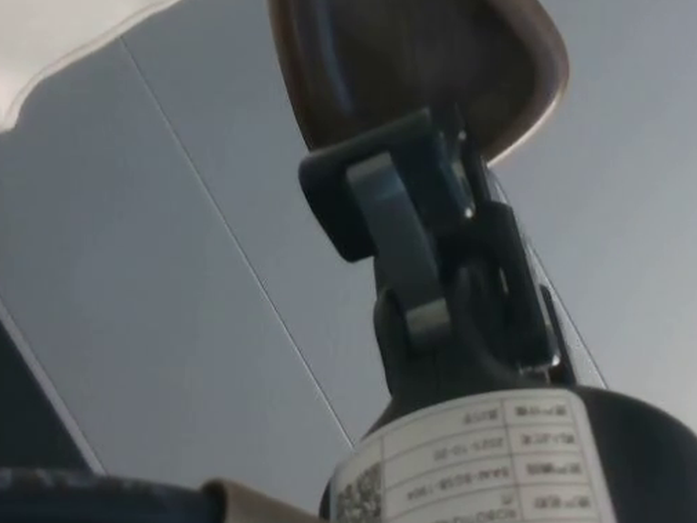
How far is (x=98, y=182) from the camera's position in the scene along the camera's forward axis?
1377 mm

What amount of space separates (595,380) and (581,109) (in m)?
0.46

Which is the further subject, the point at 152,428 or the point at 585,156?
the point at 152,428

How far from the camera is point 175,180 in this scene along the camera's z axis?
136.8 cm

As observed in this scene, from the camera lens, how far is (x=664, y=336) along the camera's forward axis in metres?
1.40

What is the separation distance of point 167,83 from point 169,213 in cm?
21.0

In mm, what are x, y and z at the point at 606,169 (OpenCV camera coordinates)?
(409, -147, 1345)

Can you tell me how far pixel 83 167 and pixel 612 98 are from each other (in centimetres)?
84.8

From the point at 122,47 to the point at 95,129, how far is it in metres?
0.14

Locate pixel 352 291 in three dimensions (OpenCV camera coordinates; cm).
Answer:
(0.7, 5.1, 139.7)

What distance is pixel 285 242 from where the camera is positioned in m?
1.38

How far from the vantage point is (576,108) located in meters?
1.32

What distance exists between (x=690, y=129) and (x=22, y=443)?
1245 millimetres

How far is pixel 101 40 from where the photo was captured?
65.4 cm

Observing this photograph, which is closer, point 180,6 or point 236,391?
point 180,6

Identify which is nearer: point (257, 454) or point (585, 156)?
point (585, 156)

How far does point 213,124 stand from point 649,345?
2.629ft

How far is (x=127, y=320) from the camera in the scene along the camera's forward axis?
4.720 ft

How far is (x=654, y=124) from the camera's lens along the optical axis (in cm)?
132.4

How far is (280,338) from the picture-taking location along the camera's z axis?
4.692ft

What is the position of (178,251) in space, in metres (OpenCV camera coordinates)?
(-0.284, -0.016, 1.401)
